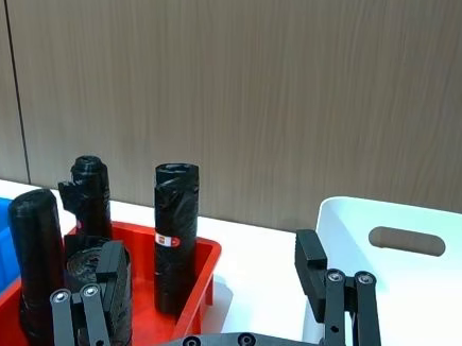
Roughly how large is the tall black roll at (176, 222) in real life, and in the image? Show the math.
Actual size ≈ 16.3 cm
Edge pixels: (176, 163), (176, 314)
Size in pixels = 314 − 163 = 151 px
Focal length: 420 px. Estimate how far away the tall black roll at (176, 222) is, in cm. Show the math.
Distance from the camera = focal length × actual size ÷ size in pixels = 420 × 16.3 ÷ 151 = 45.3 cm
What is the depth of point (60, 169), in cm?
71.5
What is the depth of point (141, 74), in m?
0.614
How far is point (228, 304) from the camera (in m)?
0.476
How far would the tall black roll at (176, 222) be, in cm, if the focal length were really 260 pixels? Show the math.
Distance from the camera = focal length × actual size ÷ size in pixels = 260 × 16.3 ÷ 151 = 28.1 cm
